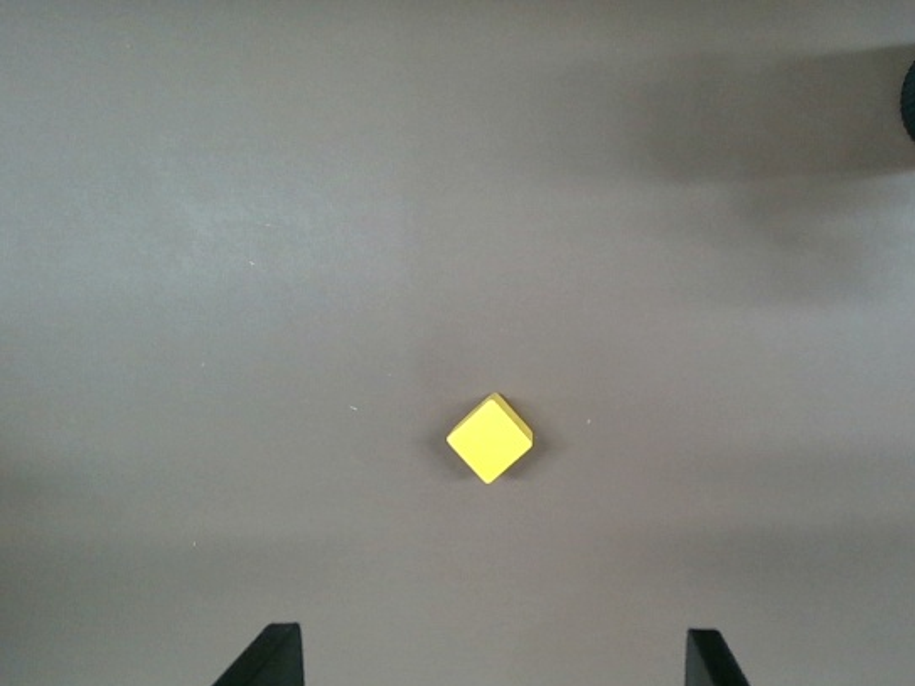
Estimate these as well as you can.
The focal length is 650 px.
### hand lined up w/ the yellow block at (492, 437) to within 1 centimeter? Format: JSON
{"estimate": false}

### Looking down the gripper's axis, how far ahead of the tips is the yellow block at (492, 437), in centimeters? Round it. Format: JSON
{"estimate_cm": 34}

